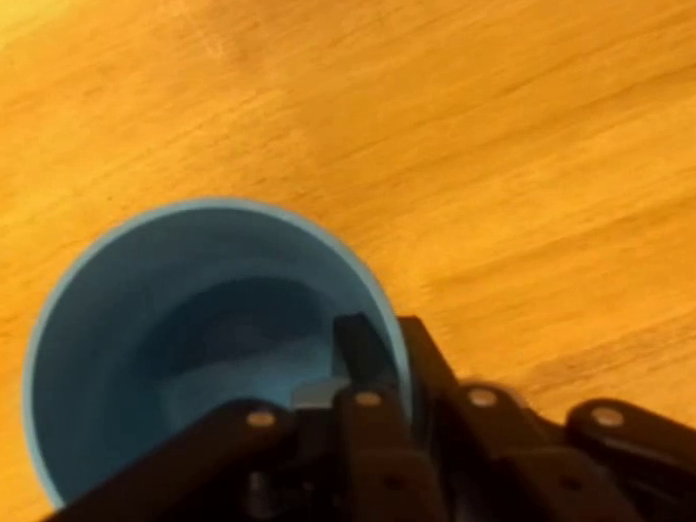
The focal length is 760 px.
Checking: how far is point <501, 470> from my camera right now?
11.0 centimetres
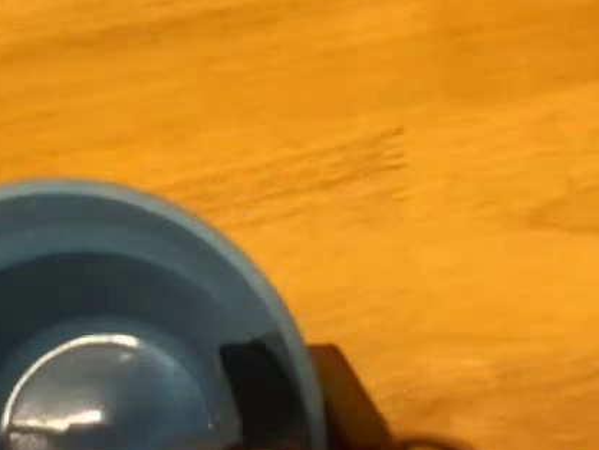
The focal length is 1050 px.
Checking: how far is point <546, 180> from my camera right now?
32.4 centimetres
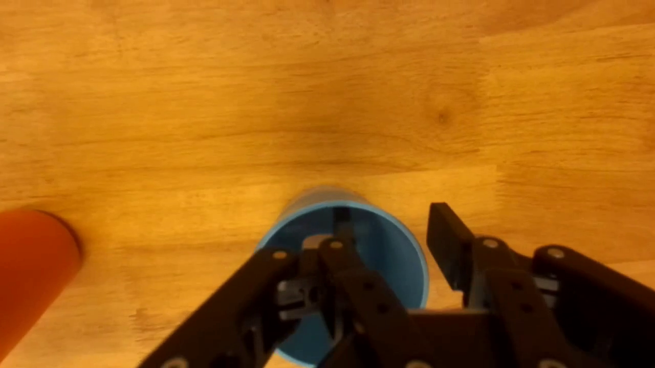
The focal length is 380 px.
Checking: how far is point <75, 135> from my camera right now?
22.0 centimetres
